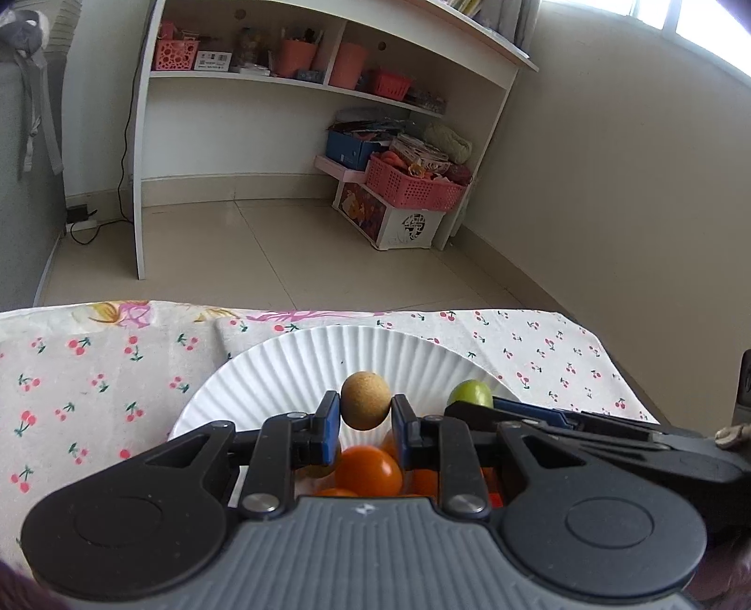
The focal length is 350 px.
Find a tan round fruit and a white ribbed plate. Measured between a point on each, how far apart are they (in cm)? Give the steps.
Tan round fruit: pixel (366, 394), depth ~ 14.3 cm
White ribbed plate: pixel (285, 373), depth ~ 18.2 cm
Difference across the image ~ 4.3 cm
Depth difference = 18.2 - 14.3 = 3.9 cm
Total distance = sqrt(difference across the image**2 + depth difference**2) = sqrt(4.3**2 + 3.9**2) = 5.8 cm
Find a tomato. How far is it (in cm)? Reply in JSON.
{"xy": [366, 471], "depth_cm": 15.5}
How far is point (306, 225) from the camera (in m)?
1.086
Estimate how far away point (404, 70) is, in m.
1.001
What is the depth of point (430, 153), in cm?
94.7
